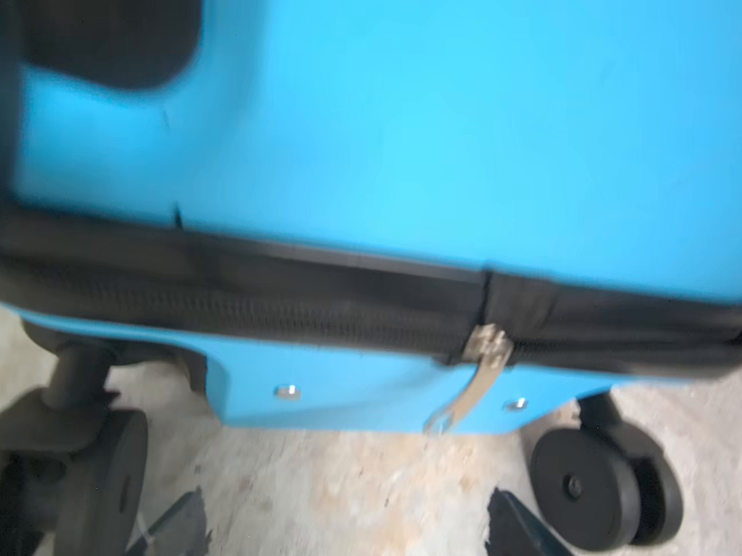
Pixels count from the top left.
1. Test item: indicate whether the zipper at [292, 312] is located left or right of the gripper.
left
2. Along the approach direction, how far is the zipper at [292, 312] past the fingertips?
3 cm
